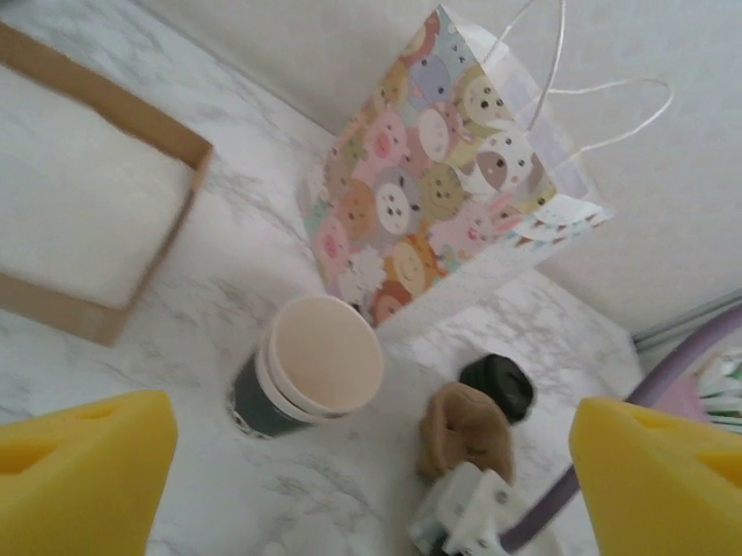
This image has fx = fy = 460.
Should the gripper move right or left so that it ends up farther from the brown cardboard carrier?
right
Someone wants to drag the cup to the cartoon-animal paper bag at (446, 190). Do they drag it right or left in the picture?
right
